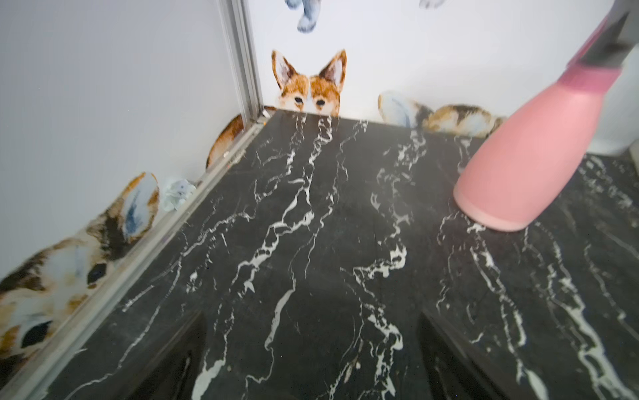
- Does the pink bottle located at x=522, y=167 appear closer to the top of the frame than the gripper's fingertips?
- yes
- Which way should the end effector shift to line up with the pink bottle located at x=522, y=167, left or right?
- right
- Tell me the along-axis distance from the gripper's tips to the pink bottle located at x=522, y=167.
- around 5.2 inches
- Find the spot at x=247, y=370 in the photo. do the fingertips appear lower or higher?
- higher
